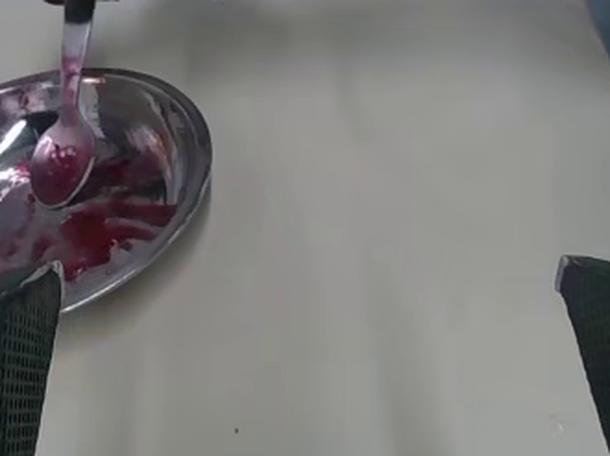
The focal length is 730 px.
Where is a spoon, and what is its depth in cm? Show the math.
Pixel: (61, 159)
Edge pixels: (52, 205), (92, 25)
Size in pixels = sqrt((92 - 52)^2 + (205 - 25)^2) = 184 px
Physical size: about 7.9 cm
Distance = focal length * physical size / size in pixels = 730 * 7.9 / 184 = 31.3 cm
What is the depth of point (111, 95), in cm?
30.6
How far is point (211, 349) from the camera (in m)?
0.236
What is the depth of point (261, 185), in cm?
28.4
